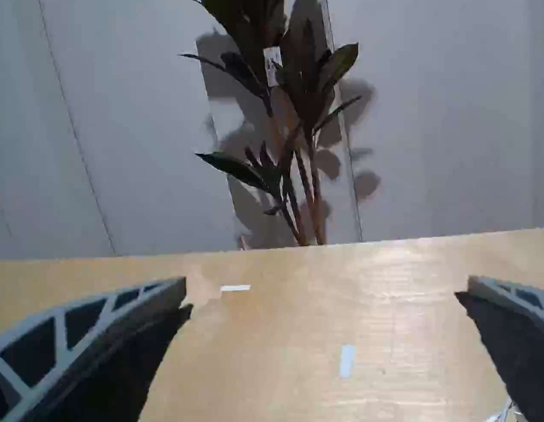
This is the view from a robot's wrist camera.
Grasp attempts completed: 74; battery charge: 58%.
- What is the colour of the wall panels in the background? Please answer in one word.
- Grey
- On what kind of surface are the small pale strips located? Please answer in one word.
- Table
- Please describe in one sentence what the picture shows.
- The picture shows a leafy plant standing against pale panels behind a light wooden surface with two small strips of tape on it, with dark gripper fingers visible at the left and right edges.
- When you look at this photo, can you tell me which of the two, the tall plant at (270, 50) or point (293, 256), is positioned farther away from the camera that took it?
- the tall plant at (270, 50)
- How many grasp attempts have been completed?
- 74 grasp attempts
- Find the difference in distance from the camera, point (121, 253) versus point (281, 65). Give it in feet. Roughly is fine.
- 3 ft
